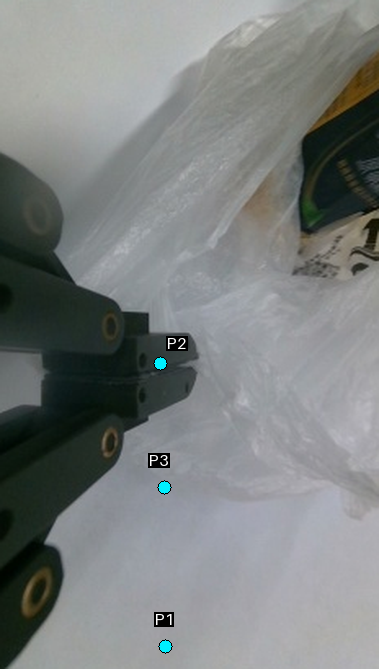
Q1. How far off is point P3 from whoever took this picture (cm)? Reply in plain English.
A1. The picture puts point P3 at a depth of 14.7 cm.

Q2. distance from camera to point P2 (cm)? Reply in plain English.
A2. The z-distance from the camera to point P2 is 8.9 cm.

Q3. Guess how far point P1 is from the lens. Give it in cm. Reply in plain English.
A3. The estimated depth of point P1 from the camera is 14.5 cm.

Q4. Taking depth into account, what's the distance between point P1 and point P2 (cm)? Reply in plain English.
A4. The straight-line distance between point P1 and point P2 is 13.3 cm.

